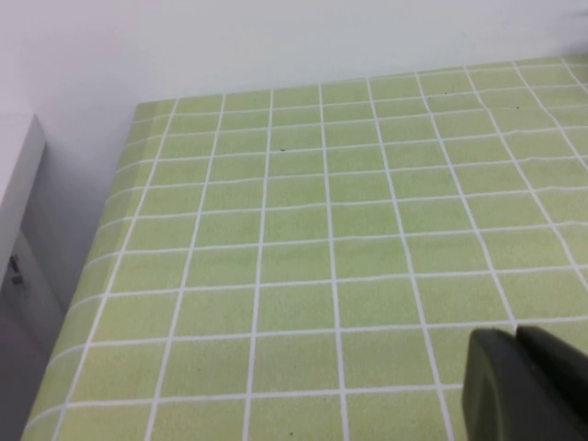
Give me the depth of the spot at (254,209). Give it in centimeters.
43.0 cm
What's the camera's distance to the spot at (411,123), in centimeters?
51.4 cm
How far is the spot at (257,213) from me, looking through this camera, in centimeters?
42.5 cm
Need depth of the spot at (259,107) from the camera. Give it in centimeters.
56.3 cm
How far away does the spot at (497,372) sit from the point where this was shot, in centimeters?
9.0 cm
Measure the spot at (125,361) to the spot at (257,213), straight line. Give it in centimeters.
15.2 cm
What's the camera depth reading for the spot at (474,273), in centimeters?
35.6 cm
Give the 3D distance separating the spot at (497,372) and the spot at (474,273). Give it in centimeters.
27.9 cm
